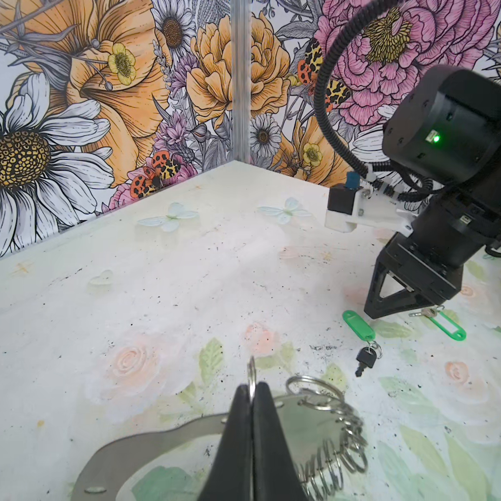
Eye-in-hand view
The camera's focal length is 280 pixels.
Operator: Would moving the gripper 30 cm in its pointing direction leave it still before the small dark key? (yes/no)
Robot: No
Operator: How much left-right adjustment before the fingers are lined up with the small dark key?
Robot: Right by 13.2 cm
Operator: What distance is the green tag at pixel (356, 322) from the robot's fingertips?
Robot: About 30.8 cm
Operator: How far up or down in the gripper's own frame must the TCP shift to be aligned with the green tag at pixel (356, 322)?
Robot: Down by 16.6 cm
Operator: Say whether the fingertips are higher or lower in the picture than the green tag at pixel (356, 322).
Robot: Lower
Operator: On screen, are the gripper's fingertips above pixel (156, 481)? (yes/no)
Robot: Yes
